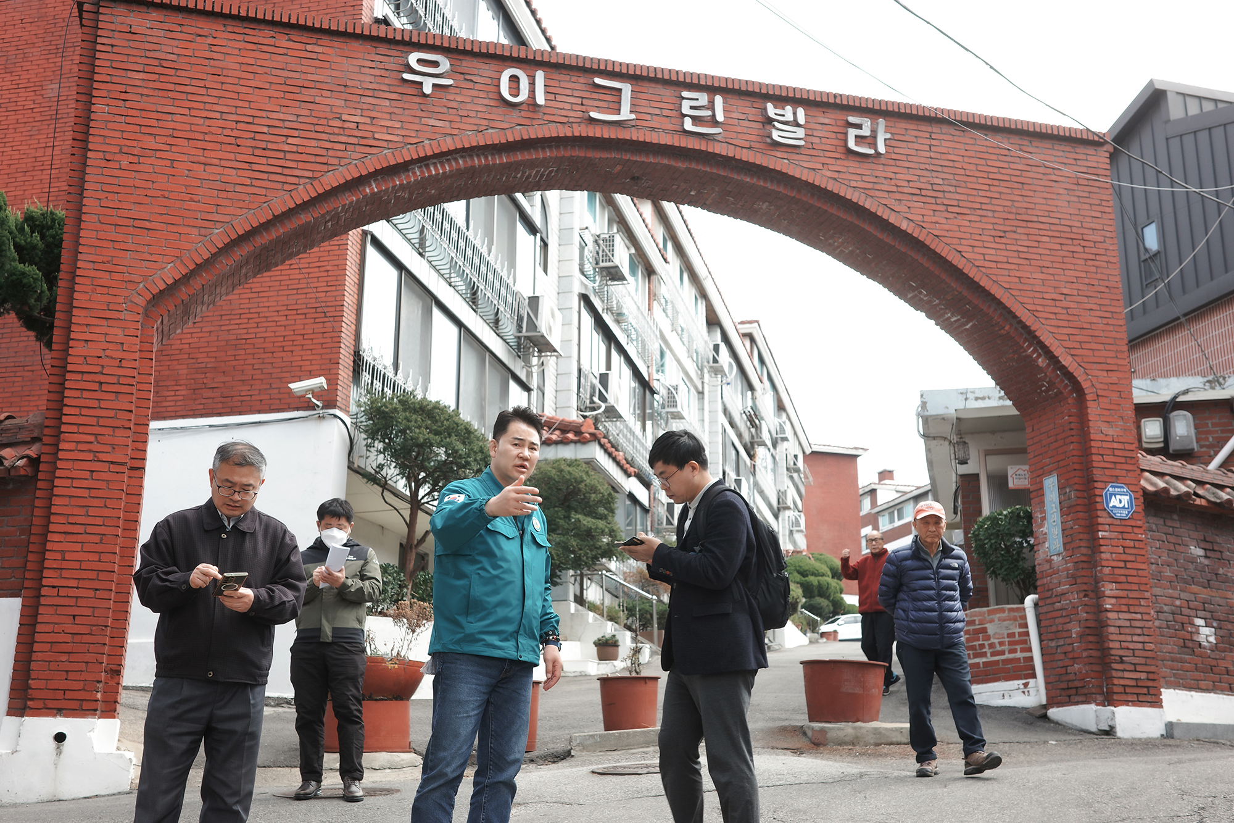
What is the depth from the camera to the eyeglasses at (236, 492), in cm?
462.9
